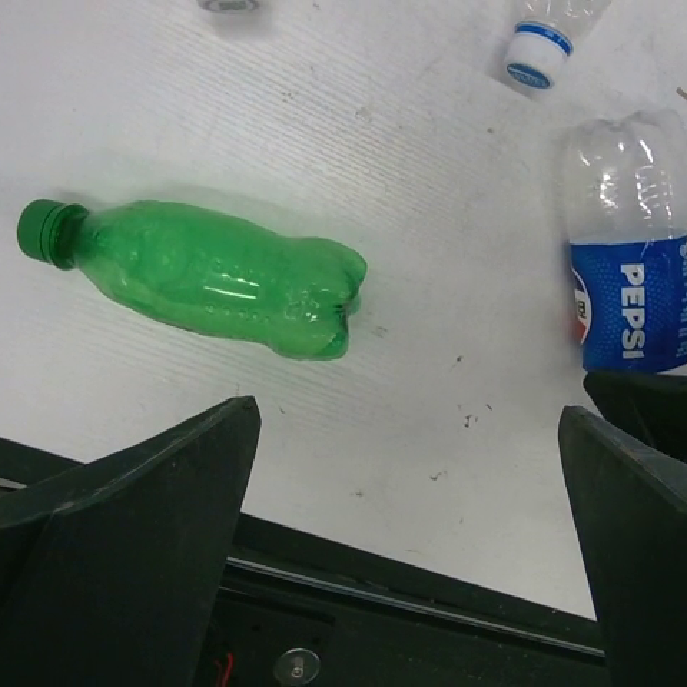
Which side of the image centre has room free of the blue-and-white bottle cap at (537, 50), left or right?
left
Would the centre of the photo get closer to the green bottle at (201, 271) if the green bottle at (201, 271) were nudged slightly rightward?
yes
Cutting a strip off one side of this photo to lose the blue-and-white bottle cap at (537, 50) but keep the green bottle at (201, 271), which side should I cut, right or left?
right
